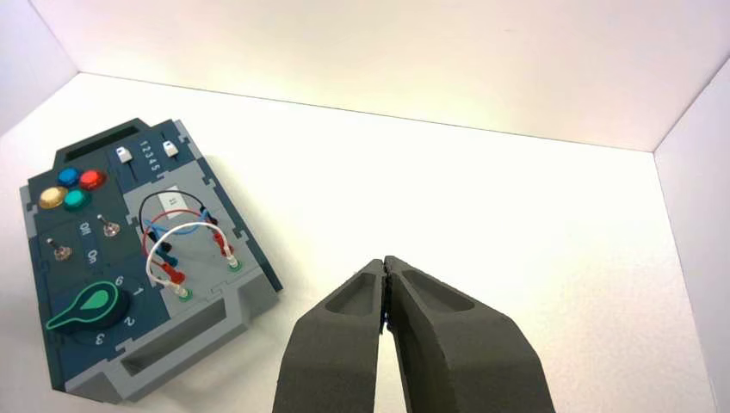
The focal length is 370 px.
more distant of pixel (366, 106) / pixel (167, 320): pixel (366, 106)
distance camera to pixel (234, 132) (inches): 25.2
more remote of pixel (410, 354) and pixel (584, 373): pixel (584, 373)
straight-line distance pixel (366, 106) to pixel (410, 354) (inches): 22.7
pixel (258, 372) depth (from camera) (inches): 15.9
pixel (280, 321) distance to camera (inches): 17.2
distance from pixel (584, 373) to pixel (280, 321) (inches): 13.3
